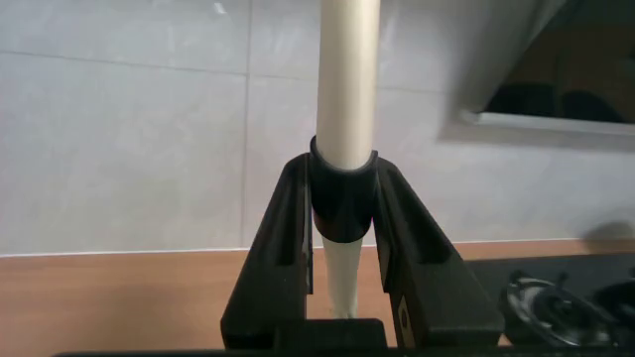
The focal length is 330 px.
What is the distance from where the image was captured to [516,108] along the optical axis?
1.788 ft

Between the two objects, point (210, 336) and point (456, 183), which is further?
point (456, 183)

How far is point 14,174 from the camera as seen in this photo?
23.27 inches

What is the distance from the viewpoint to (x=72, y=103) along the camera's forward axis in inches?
21.90

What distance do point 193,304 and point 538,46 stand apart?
28.42 inches

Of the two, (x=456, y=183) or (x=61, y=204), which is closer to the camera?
(x=61, y=204)

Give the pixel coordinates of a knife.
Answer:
(346, 80)

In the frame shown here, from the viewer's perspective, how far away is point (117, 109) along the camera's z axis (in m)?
0.579

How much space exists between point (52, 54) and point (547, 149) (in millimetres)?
1061

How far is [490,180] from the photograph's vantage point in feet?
2.854

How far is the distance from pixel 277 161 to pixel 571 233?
0.928m

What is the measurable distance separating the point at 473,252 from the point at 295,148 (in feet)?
2.022

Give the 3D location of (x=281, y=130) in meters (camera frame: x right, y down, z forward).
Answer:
(-0.074, -0.107, 0.676)

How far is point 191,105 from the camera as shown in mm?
608

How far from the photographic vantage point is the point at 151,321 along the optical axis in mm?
545

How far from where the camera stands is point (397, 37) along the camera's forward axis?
641 mm

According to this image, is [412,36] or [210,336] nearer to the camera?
[210,336]

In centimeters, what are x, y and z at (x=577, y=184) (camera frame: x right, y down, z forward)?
(70.9, 0.9, 86.6)
